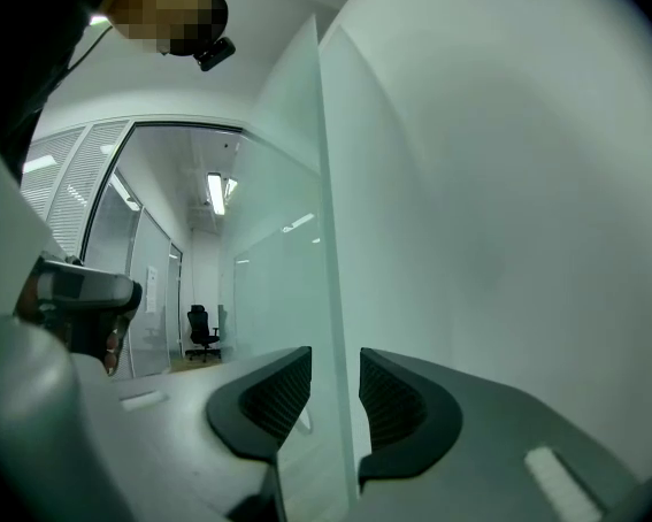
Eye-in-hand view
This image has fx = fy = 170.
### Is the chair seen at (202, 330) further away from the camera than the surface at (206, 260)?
no

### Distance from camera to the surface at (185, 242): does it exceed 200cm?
yes

